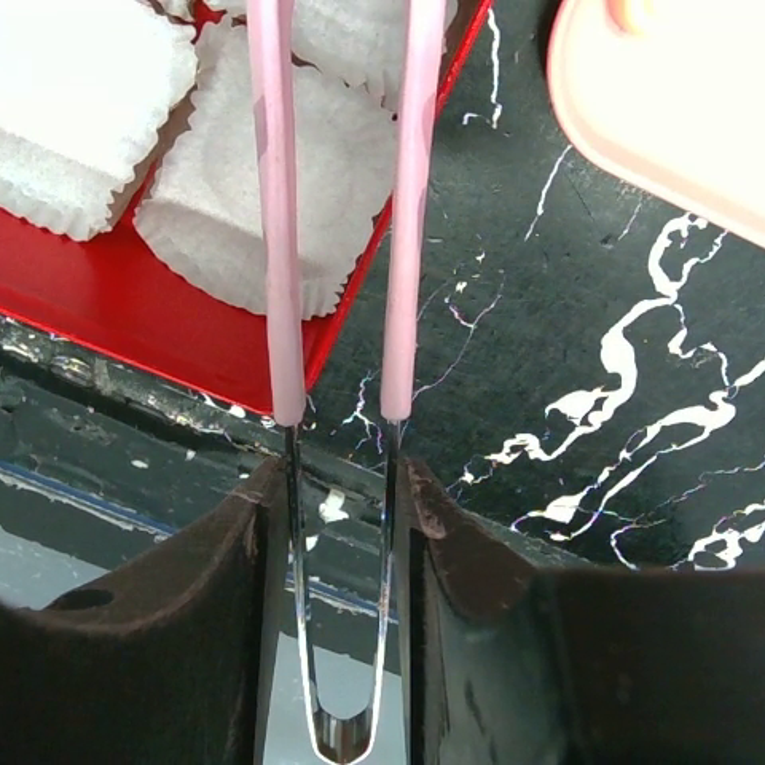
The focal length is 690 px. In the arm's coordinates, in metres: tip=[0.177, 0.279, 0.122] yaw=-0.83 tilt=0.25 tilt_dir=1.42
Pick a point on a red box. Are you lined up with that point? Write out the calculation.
Red box: pixel (91, 290)
Spot straight below the gripper: (400, 244)
Offset right in the image ≈ -0.089 m
Offset up in the image ≈ -0.001 m
Image right, in the arm's axes = (cos(yaw), sin(yaw)) = (cos(-0.83), sin(-0.83)) = (0.675, -0.738)
Image up, in the arm's axes = (-sin(yaw), cos(yaw)) = (0.738, 0.675)
Move = offset right × image right + offset up × image up = -0.089 × (0.675, -0.738) + (-0.001) × (0.738, 0.675) = (-0.061, 0.065) m
New position = tip + move = (0.177, 0.279) + (-0.061, 0.065) = (0.116, 0.344) m
Length of the move = √((-0.061)² + 0.065²) = 0.089 m
Lined up (within 0.02 m)? 0.089 ≥ 0.02, so no
